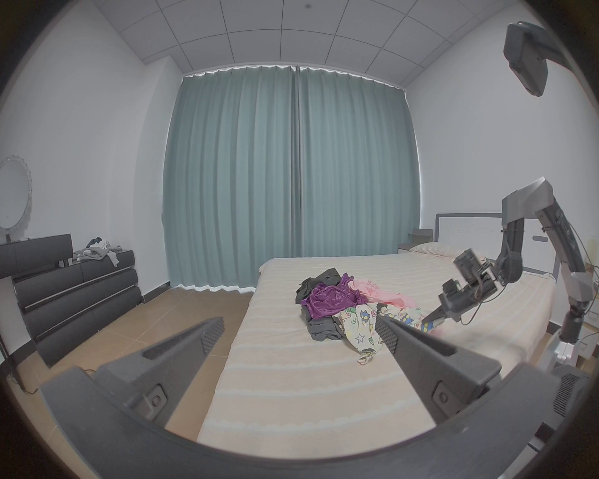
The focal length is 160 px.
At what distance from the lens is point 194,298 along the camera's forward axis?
4.915ft

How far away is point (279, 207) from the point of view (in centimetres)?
170.9

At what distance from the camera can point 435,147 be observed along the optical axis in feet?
4.831

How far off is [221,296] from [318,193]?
1.554 meters

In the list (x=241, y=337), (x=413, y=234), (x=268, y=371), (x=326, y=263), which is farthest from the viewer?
(x=413, y=234)

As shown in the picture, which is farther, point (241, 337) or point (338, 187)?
point (338, 187)

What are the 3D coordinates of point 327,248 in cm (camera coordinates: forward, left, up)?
(180.2, -33.2, -10.4)

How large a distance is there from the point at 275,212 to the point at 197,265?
3.633 feet

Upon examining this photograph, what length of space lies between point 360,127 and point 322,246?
1568mm

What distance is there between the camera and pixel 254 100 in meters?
1.526

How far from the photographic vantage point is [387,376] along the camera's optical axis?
0.262m

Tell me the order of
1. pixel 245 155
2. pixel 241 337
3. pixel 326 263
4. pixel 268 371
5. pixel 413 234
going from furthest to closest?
pixel 413 234
pixel 245 155
pixel 326 263
pixel 241 337
pixel 268 371

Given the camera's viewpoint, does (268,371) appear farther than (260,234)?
No

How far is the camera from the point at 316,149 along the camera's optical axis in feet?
5.470

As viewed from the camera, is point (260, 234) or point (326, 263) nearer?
point (326, 263)

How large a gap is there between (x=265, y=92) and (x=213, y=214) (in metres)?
1.614

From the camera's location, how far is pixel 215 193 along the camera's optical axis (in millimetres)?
1629

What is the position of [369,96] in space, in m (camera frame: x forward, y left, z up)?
(1.658, -0.979, 1.969)

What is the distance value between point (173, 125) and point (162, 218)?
1.178 metres

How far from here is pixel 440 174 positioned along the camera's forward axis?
1.493 meters

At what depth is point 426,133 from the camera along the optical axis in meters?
1.570

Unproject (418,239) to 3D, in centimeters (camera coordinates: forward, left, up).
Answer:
(185.4, -161.2, 0.6)

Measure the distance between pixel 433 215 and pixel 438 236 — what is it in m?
0.294
